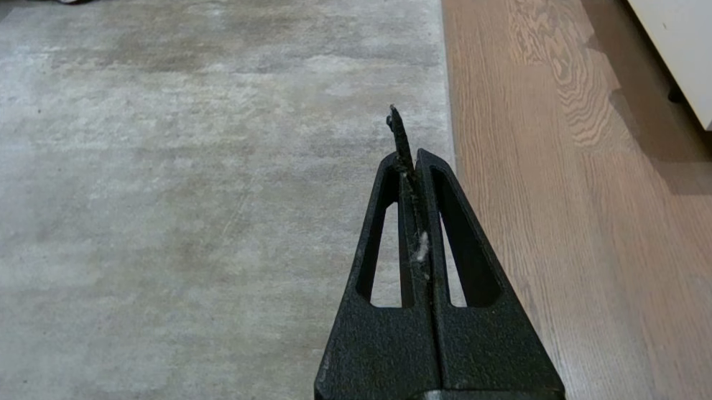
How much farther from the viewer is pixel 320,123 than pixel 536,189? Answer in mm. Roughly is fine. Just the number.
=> 172
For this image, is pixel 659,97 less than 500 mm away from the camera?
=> Nope.
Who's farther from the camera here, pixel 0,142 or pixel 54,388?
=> pixel 0,142
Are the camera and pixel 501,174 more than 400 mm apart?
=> Yep.
